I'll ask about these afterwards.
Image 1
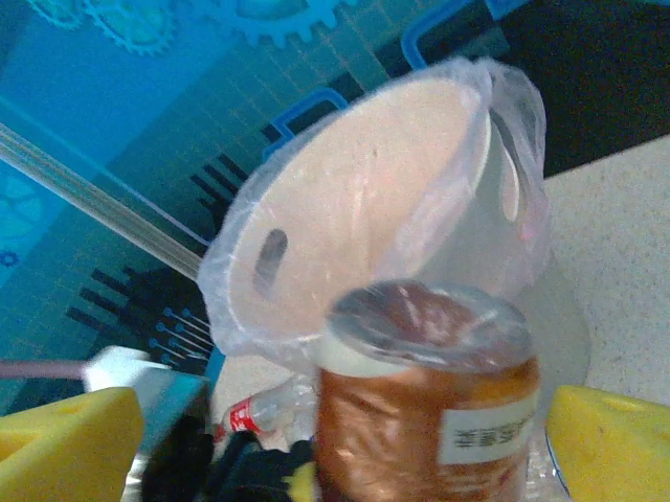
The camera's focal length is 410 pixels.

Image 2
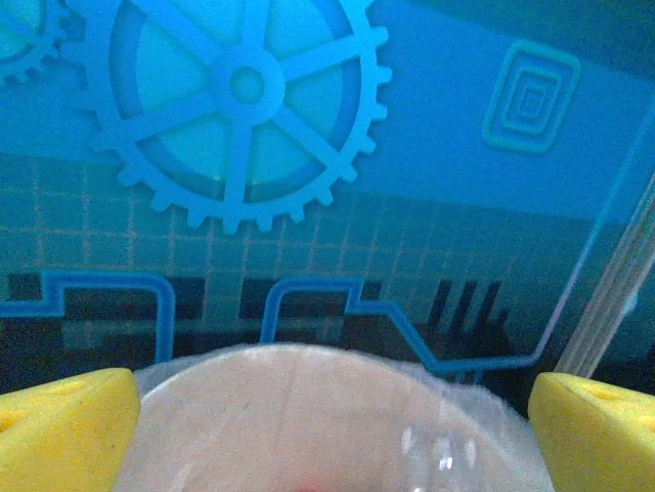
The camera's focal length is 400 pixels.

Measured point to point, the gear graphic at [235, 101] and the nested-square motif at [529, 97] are 33.8 centimetres apart.
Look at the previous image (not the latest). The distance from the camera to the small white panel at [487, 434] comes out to 9.3 centimetres.
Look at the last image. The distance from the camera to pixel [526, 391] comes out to 70.4 centimetres.
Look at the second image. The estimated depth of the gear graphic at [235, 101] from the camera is 36.7 centimetres.
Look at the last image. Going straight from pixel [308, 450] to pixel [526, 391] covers 51.2 centimetres.
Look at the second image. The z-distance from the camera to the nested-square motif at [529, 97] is 46.3 centimetres.
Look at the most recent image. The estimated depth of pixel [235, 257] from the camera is 42.7 centimetres.
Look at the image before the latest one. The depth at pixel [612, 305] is 43.5 centimetres.
